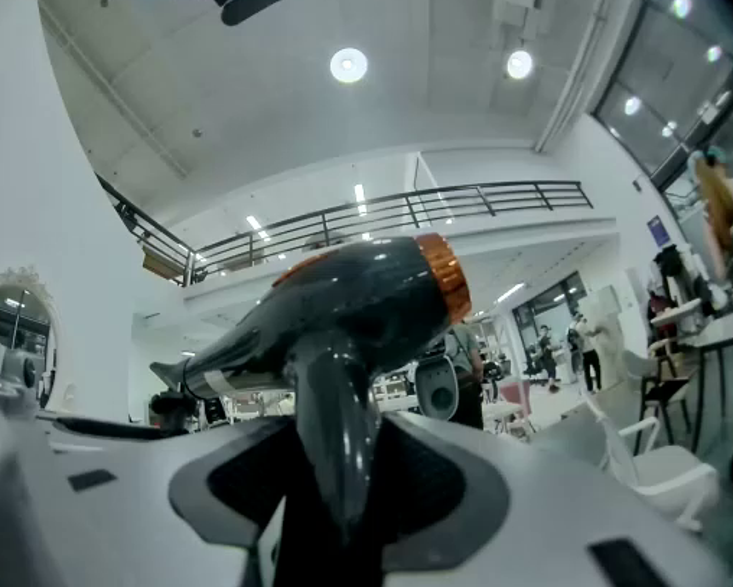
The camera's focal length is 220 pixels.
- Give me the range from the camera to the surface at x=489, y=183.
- Roughly 315.8 centimetres.
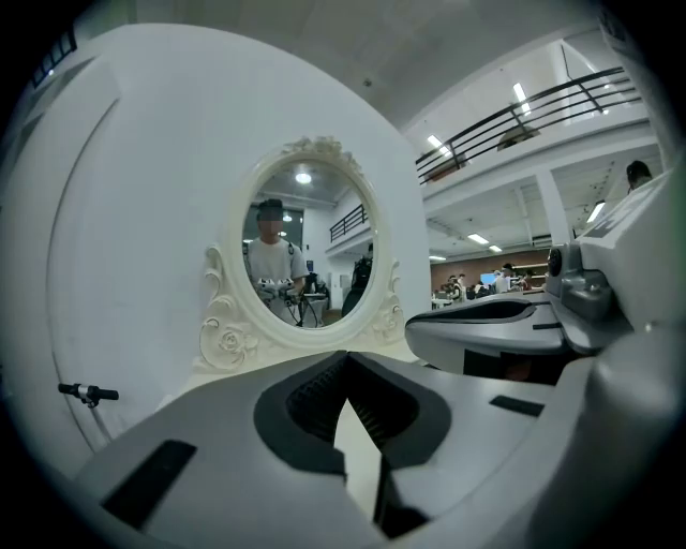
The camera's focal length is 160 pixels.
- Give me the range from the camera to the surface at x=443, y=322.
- Roughly 9.0 centimetres.
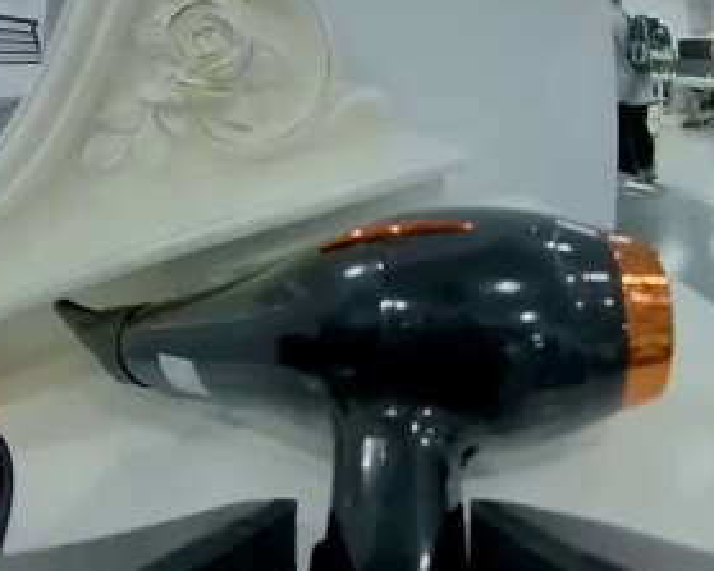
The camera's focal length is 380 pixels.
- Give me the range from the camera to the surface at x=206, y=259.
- Roughly 20.4 centimetres.
